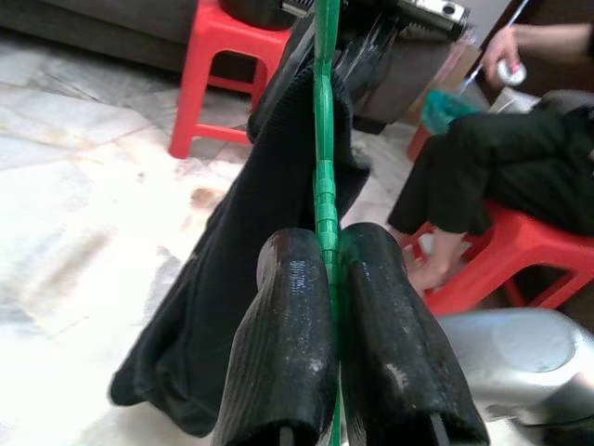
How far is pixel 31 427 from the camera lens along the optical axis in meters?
0.680

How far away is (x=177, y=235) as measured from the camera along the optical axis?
104.6 cm

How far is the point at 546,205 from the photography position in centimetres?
91.4

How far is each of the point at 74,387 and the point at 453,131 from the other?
3.210 ft

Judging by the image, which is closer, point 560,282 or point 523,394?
point 523,394

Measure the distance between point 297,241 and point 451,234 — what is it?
99.1cm

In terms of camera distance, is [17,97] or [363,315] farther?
[17,97]

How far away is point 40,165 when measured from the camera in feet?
3.417

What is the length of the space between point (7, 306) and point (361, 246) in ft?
3.161

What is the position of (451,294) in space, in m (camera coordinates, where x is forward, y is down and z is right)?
(1.093, 0.204, 0.436)

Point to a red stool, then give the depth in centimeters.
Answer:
[491, 269], 100.8 centimeters

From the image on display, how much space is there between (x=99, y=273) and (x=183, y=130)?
19.69 inches

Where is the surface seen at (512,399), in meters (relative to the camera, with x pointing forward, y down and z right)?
(0.269, 0.125, 0.151)

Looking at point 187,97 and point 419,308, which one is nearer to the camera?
point 419,308

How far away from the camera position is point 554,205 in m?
0.908

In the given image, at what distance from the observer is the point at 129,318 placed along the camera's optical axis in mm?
866

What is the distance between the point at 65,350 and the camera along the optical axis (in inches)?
30.43

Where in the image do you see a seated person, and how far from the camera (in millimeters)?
[501,176], 897 millimeters

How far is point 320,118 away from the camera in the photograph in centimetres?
11.0
